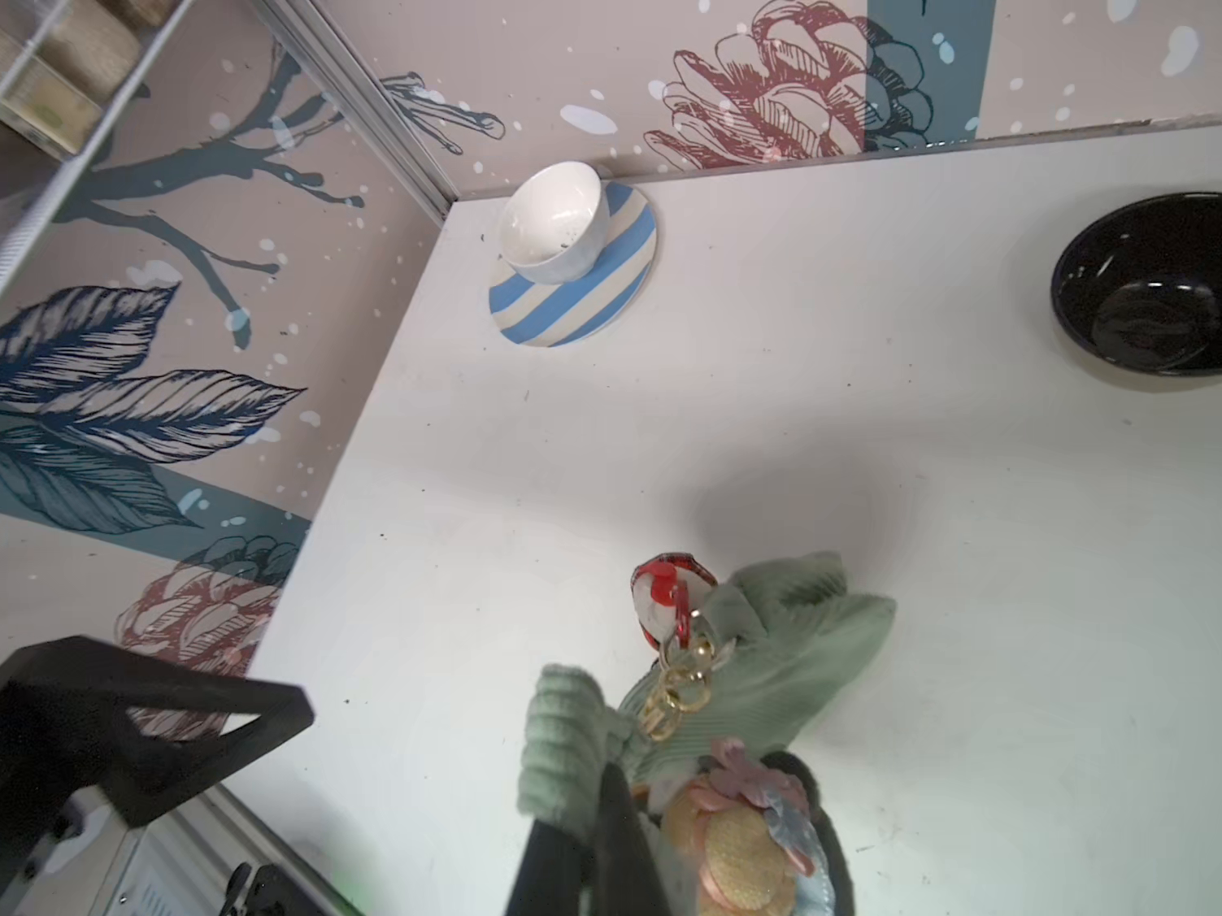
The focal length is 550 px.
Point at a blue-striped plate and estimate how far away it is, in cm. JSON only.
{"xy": [602, 294], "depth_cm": 56.0}
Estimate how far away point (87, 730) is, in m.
0.169
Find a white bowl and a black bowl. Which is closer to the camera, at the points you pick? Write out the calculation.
White bowl: at (554, 221), depth ≈ 57.8 cm
Black bowl: at (1192, 282), depth ≈ 32.5 cm
Depths: 32.5 < 57.8
Closer: black bowl
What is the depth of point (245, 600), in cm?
67.0
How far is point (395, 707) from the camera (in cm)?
50.8
